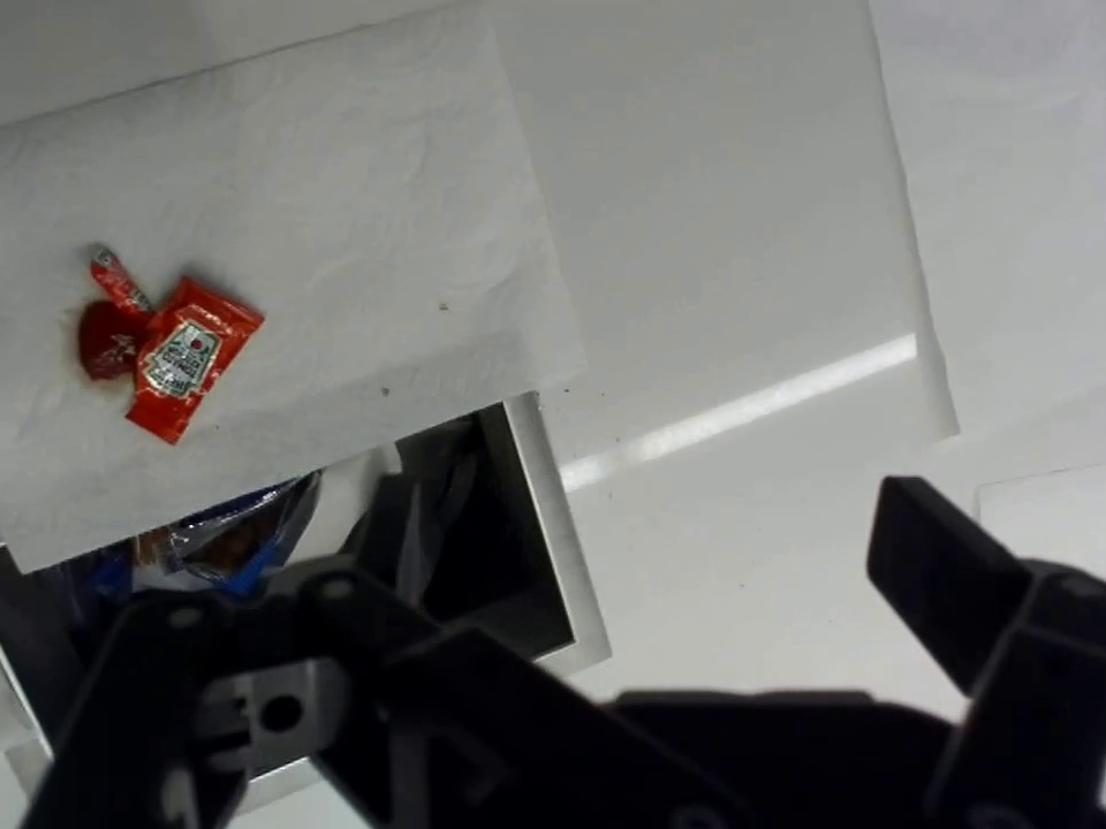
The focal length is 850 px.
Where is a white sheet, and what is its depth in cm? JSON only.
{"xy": [311, 174], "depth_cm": 37.3}
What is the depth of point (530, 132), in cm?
39.6
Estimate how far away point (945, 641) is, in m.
0.14
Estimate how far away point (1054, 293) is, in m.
0.48
